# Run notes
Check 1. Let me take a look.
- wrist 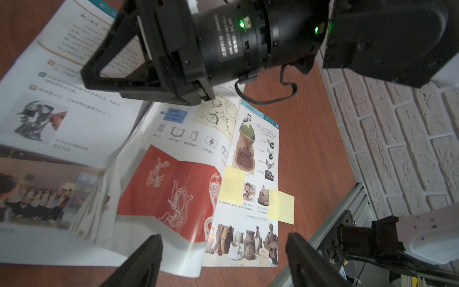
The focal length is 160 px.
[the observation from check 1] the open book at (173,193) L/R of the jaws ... Left
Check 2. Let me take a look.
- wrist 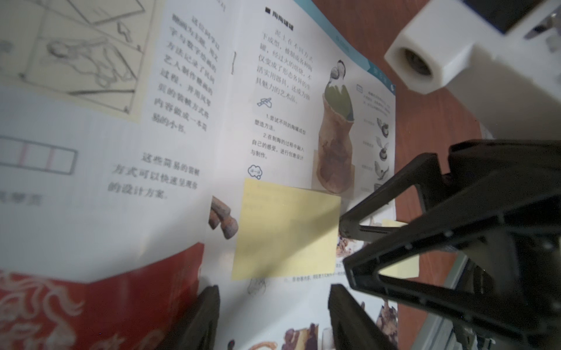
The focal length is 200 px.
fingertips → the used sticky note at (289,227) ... 0.035m
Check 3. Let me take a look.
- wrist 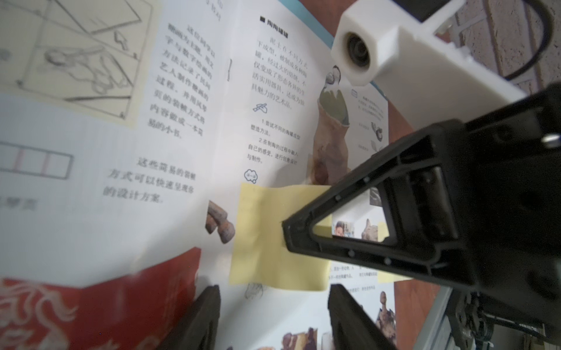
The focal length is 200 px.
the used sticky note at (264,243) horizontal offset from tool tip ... Left 0.007m
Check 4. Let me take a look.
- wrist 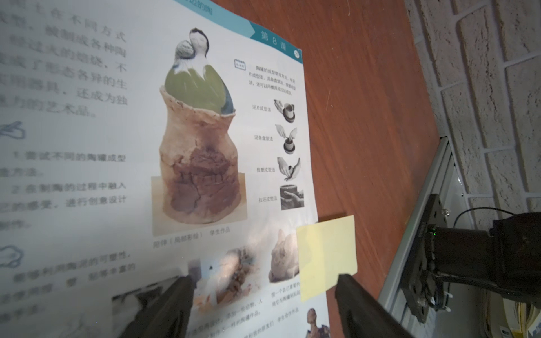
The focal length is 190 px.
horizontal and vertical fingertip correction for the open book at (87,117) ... Left 0.075m, then up 0.071m
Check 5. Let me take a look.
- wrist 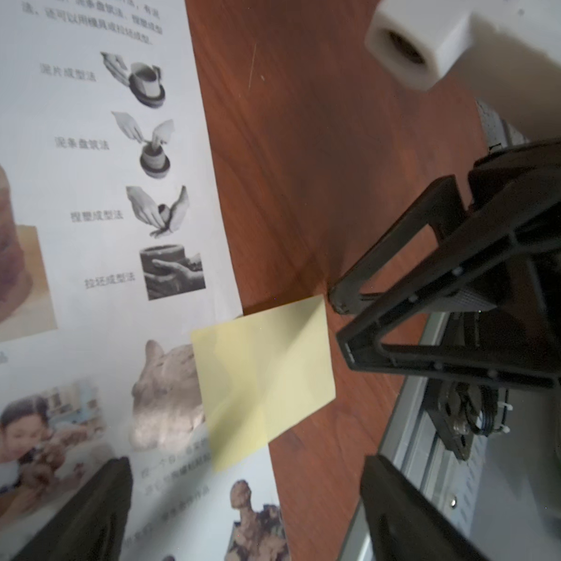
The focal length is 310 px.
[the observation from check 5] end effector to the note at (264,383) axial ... 0.038m
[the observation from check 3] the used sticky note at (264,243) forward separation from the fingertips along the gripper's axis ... 0.019m
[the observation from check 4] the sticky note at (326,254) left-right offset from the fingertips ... Right 0.048m
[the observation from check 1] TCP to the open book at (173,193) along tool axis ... 0.050m
